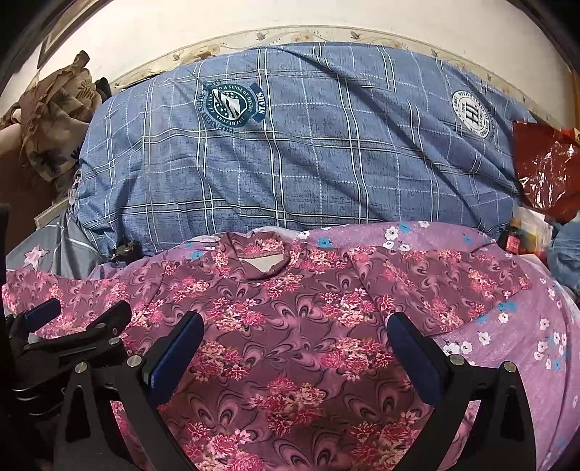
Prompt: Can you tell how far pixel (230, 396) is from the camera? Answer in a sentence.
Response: The estimated depth of pixel (230, 396) from the camera is 16.7 centimetres.

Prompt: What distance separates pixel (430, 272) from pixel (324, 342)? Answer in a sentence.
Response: Going straight from pixel (430, 272) to pixel (324, 342) covers 19.8 centimetres.

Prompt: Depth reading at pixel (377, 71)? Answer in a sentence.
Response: The photo places pixel (377, 71) at a depth of 32.9 centimetres.

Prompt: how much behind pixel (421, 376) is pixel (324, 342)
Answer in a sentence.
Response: Along the viewing axis, pixel (324, 342) lies beyond pixel (421, 376) by 15.6 centimetres.

